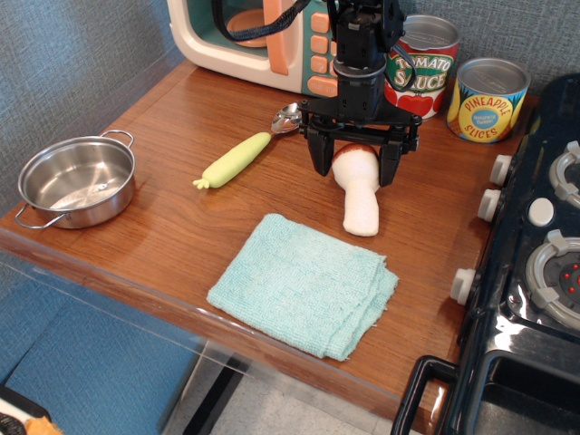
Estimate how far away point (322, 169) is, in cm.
48.7
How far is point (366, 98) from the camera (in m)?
0.42
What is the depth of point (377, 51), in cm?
39.8
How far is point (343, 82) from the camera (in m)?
0.42
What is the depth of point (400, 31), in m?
0.41
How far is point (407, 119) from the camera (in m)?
0.44
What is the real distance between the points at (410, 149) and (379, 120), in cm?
3.6
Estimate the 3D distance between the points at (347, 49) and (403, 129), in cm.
8.5
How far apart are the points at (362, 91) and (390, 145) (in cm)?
5.1
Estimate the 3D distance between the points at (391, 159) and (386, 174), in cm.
1.8
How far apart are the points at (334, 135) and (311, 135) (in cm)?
2.0
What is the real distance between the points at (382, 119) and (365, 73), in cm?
4.8
